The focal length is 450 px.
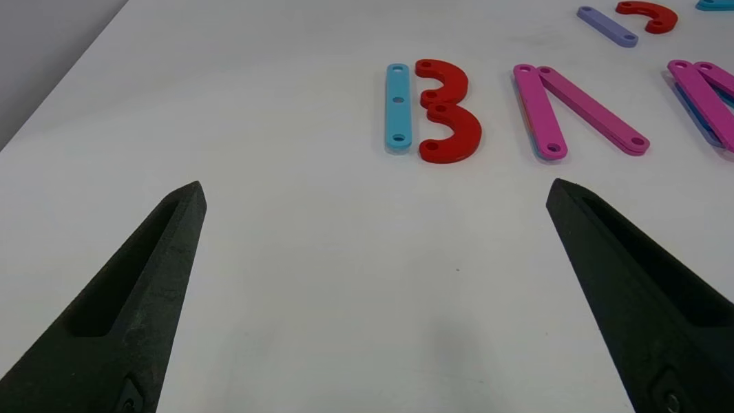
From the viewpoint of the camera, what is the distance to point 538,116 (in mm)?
350

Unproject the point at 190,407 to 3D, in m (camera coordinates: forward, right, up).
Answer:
(0.213, -0.087, -0.099)

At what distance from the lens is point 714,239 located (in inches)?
10.91

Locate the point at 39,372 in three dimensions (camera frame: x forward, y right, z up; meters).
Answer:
(0.065, -0.050, -0.025)

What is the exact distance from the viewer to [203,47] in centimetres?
46.2

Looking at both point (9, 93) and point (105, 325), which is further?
point (9, 93)

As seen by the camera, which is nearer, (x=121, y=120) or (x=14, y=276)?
(x=14, y=276)

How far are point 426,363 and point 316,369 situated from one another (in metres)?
0.056

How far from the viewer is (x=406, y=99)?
14.32 inches

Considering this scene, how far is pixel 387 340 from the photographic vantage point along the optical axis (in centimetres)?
23.5

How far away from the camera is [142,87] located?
1.349 feet

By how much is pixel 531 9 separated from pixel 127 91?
430 mm

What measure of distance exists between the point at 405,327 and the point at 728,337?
17.7 centimetres

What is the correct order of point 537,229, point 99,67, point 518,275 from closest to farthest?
point 518,275 → point 537,229 → point 99,67

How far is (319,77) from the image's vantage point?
1.355 ft

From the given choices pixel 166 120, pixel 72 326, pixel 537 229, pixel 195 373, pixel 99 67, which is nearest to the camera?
pixel 72 326

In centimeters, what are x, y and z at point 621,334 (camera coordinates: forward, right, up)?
(9.1, 5.1, -2.6)

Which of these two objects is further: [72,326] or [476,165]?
[476,165]

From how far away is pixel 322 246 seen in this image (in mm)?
279

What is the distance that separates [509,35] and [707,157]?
212 mm

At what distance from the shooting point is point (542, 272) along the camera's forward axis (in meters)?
0.263

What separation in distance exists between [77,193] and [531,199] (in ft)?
1.061

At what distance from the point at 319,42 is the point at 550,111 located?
240mm
